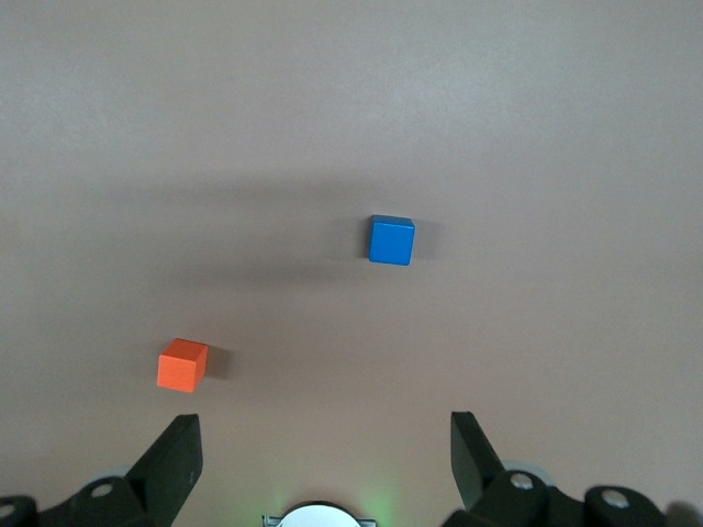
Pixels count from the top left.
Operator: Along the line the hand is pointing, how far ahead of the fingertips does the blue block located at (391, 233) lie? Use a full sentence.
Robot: The fingertips would come level with the blue block located at (391, 233) after a forward move of 0.353 meters.
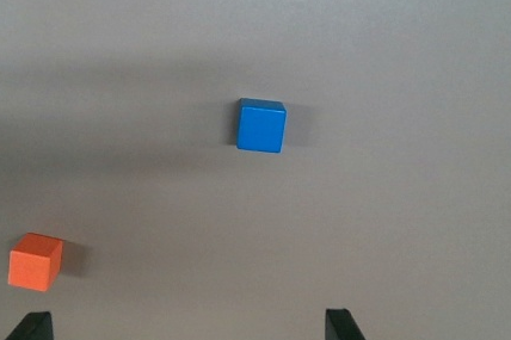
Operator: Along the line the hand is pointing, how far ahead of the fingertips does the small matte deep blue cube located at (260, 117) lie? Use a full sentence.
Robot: The fingertips would come level with the small matte deep blue cube located at (260, 117) after a forward move of 0.354 meters.
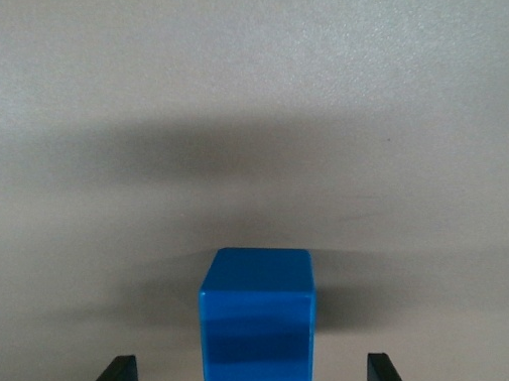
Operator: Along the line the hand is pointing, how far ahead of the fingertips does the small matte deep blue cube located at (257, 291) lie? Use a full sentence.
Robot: The fingertips would come level with the small matte deep blue cube located at (257, 291) after a forward move of 0.007 meters.
